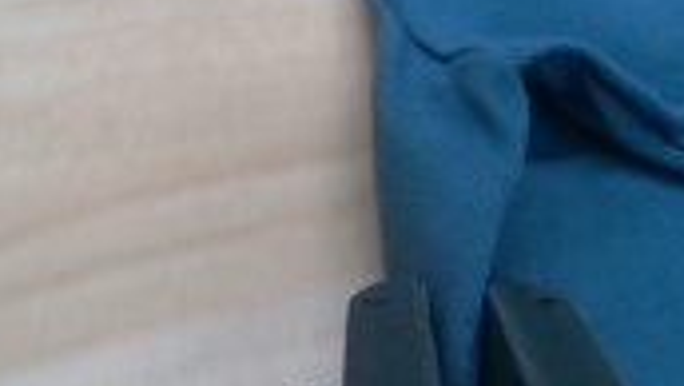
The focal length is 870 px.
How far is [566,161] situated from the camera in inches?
5.16

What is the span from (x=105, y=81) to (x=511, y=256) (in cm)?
7.5

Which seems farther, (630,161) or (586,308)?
(630,161)

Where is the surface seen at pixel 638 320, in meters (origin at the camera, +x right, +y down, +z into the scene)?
(0.038, 0.016, 0.108)

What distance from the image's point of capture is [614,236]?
0.119 m

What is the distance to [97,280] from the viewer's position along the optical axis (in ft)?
0.408

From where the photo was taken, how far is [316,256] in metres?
0.127

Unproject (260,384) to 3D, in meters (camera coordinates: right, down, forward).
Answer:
(-0.011, 0.026, 0.115)

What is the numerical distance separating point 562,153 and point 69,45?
0.280 ft

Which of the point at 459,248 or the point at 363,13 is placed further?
the point at 363,13

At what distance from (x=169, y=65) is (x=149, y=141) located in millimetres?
17

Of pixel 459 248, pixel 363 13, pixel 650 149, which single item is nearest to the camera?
pixel 459 248

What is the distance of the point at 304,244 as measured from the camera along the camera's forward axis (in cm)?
12.9

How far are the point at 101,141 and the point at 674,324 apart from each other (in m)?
0.090

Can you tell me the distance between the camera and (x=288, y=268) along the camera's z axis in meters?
0.126

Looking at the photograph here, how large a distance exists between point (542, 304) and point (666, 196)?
4.3 cm

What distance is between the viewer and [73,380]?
0.115 m

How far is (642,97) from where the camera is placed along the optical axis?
0.130 metres

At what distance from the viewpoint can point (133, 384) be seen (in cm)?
11.4

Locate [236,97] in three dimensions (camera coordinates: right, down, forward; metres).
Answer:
(-0.017, -0.015, 0.146)

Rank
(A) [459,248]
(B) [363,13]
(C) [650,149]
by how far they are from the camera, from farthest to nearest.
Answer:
(B) [363,13]
(C) [650,149]
(A) [459,248]

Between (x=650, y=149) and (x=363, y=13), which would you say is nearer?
(x=650, y=149)
